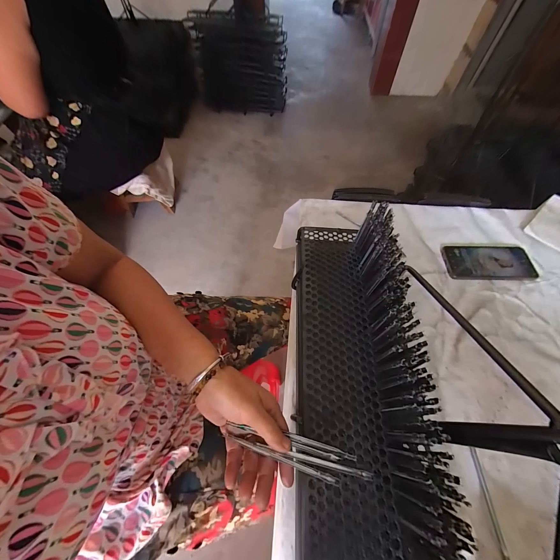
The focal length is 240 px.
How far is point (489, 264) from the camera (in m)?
0.478
